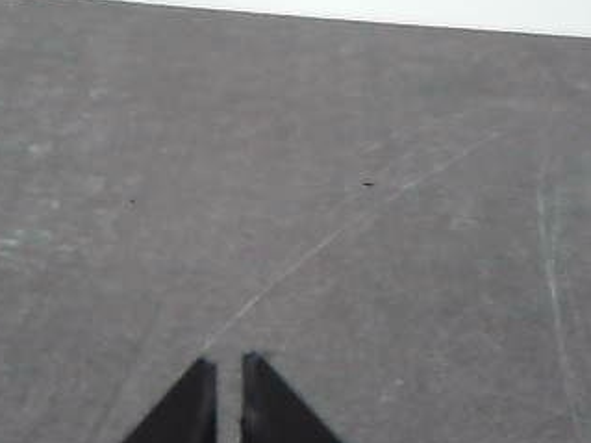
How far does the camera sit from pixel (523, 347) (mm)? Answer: Around 363 millimeters.
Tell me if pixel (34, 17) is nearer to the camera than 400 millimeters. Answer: No
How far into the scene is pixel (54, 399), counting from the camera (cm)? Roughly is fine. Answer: Somewhere near 30 centimeters.
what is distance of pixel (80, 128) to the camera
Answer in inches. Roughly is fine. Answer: Approximately 19 inches.
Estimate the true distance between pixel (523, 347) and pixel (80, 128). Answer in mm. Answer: approx 279 millimeters
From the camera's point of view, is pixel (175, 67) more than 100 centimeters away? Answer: No
